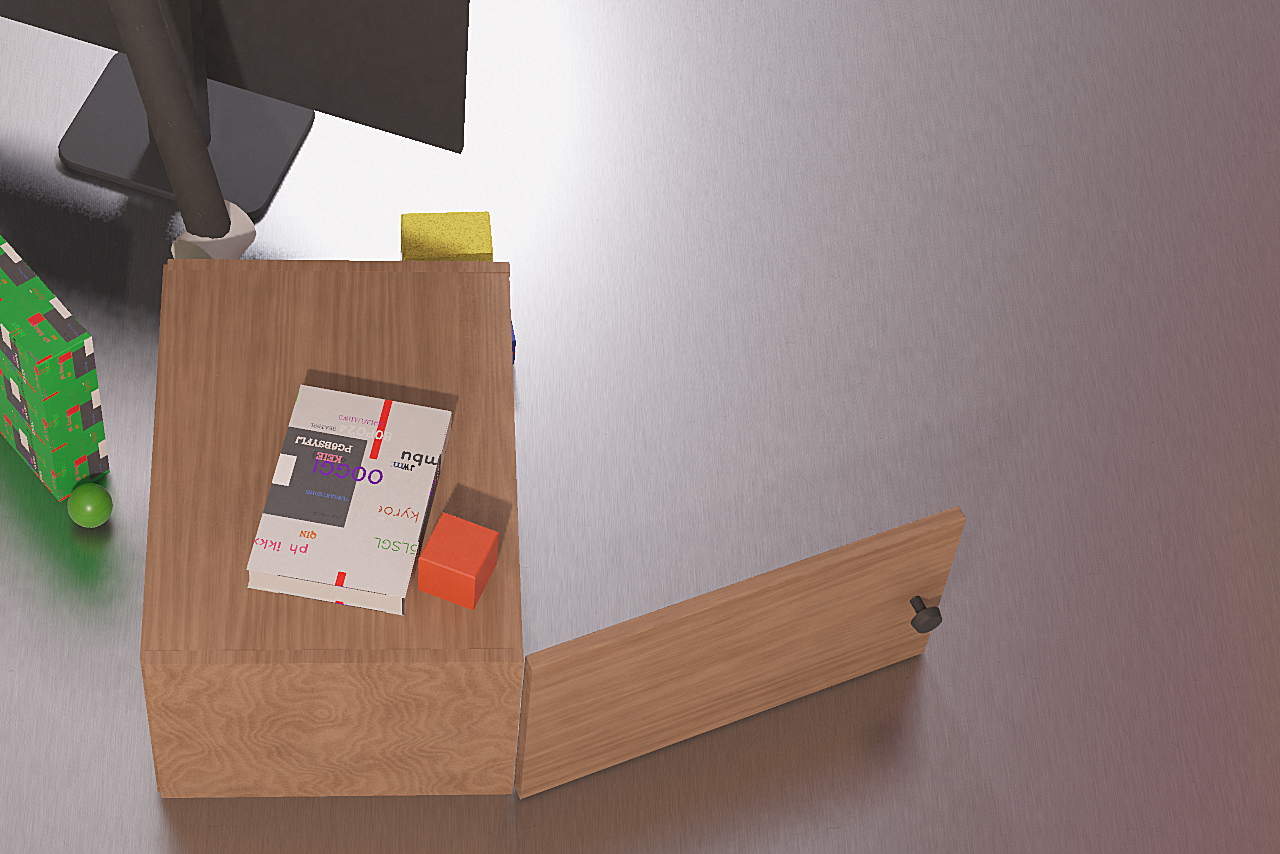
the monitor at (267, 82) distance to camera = 2.6 meters.
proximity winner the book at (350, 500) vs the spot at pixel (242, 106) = The book at (350, 500).
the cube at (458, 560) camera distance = 2.1 meters.
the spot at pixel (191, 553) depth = 2.2 meters.
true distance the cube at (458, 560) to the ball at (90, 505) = 0.4 meters.
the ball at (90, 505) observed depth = 2.4 meters.
